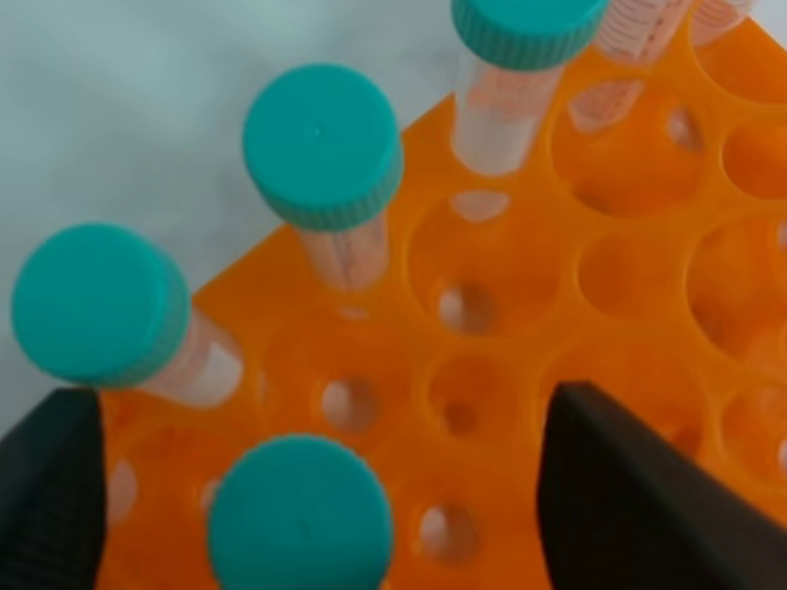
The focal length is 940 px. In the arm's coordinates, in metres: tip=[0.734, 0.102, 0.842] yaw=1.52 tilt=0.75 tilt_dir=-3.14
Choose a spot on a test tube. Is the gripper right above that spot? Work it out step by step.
Test tube: at (299, 517)
Spot straight below the gripper: (325, 452)
Error right in the image ≈ -0.003 m
Error up in the image ≈ -0.008 m
Image right, in the arm's axes = (cos(yaw), sin(yaw)) = (cos(1.52), sin(1.52)) = (0.051, 0.999)
Image up, in the arm's axes = (-sin(yaw), cos(yaw)) = (-0.999, 0.051)
Move = error right · image right + error up · image up = -0.003 · (0.051, 0.999) + (-0.008) · (-0.999, 0.051) = (0.008, -0.003) m
Goal = tip + move = (0.734, 0.102) + (0.008, -0.003) = (0.742, 0.099) m
Length of the move = √(0.008² + (-0.003)²) = 0.009 m
Lined up (within 0.02 m)? 0.009 < 0.02, so yes
